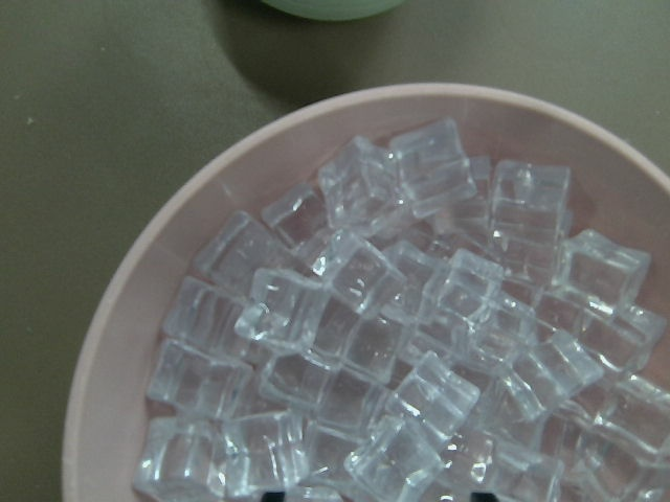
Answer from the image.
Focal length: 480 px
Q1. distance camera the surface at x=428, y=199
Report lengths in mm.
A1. 168 millimetres

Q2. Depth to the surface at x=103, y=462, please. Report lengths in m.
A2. 0.130 metres

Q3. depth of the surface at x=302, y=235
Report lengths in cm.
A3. 16.8 centimetres

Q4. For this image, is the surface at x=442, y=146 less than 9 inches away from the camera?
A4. yes

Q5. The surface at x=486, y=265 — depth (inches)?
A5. 7.1 inches

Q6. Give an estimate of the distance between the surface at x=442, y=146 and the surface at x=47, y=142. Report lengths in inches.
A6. 7.1 inches

